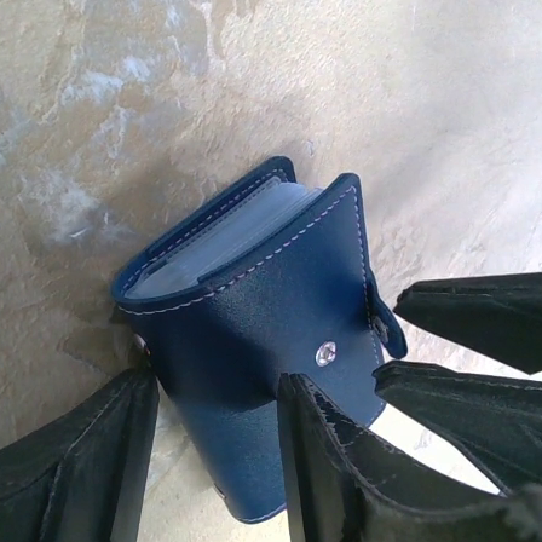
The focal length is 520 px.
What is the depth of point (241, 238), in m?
0.14
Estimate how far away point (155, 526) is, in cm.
17.8
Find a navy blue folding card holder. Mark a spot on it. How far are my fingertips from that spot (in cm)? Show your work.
Where the fingertips would meet: pixel (217, 379), depth: about 14.8 cm
Navy blue folding card holder: pixel (255, 321), depth: about 13.9 cm
Ahead = object depth - fingertip depth = 13.9 - 14.8 = -0.9 cm
Right of the fingertips: about 1.1 cm
Down from the fingertips: about -1.7 cm
Straight-line distance = sqrt(ahead^2 + right^2 + down^2) = sqrt((-0.9)^2 + 1.1^2 + (-1.7)^2) = 2.2 cm
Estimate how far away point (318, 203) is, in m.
0.14
